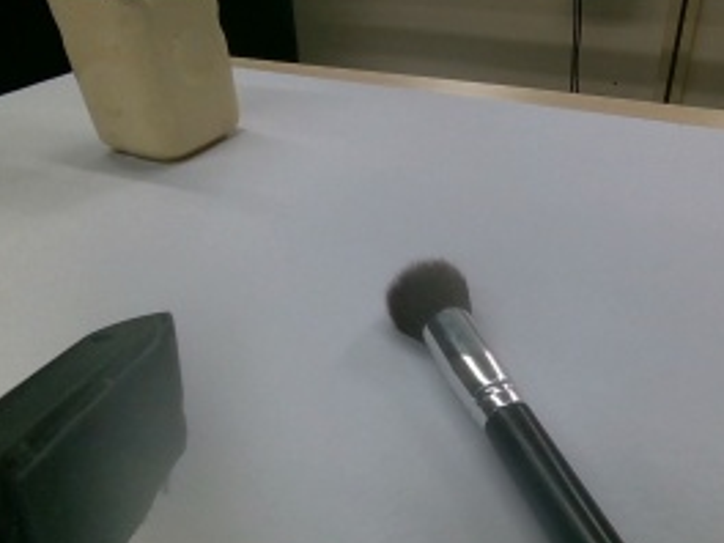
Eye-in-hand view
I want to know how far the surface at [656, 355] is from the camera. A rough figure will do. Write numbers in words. twenty-two centimetres
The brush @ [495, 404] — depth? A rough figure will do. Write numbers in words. nineteen centimetres
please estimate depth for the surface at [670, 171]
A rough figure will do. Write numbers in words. thirty-four centimetres
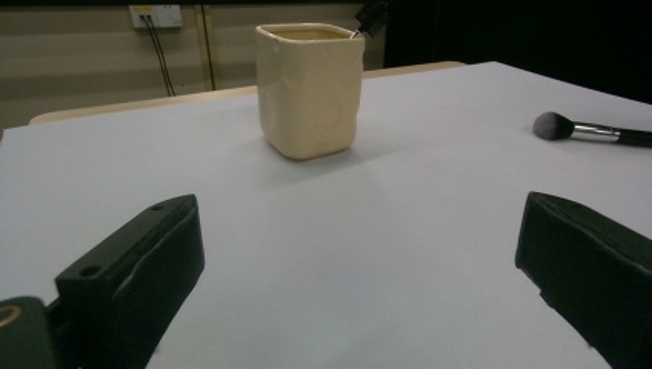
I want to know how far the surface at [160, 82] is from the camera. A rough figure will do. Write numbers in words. one hundred thirty-six centimetres
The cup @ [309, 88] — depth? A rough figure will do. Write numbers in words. twenty-eight centimetres
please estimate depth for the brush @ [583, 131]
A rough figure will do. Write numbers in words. thirty-eight centimetres
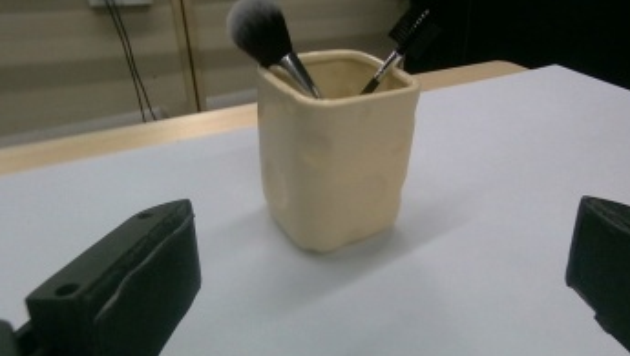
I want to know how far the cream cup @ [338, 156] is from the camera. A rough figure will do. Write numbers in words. twenty-two centimetres
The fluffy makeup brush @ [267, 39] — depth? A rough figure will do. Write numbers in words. twenty-three centimetres
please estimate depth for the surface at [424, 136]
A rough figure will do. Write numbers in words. forty-one centimetres
